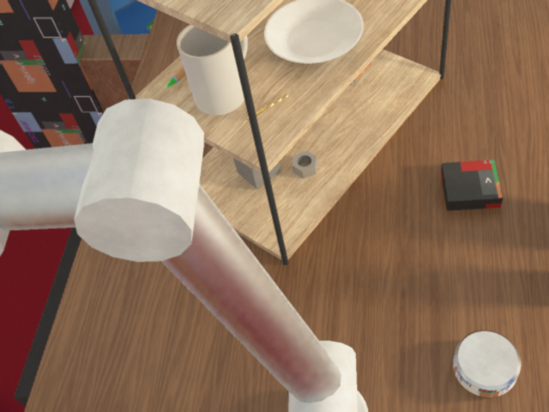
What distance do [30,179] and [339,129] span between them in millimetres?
781

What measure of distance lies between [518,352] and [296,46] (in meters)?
0.528

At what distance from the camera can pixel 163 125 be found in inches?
18.89

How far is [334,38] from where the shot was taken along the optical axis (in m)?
1.014

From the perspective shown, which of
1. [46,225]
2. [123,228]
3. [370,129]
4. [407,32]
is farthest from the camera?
[407,32]

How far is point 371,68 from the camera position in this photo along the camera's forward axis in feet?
4.227

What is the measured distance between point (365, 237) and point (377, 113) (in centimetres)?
25.3

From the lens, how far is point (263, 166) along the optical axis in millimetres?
879

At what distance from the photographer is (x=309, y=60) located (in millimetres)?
977

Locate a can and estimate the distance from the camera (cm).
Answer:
(486, 363), 91.2 cm

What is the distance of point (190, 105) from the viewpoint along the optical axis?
0.978m

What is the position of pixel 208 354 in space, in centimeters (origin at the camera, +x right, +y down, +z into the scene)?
(-9.7, 21.8, 100.9)

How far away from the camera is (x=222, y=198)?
3.794 ft

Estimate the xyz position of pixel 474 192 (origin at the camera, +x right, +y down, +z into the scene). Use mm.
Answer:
(313, -21, 1080)

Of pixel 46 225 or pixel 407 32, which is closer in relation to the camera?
pixel 46 225

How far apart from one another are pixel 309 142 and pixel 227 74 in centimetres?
32.4

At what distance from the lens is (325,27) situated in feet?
3.377

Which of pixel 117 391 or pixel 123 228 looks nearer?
pixel 123 228

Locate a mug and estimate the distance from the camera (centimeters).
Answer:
(211, 70), 89.2 centimeters
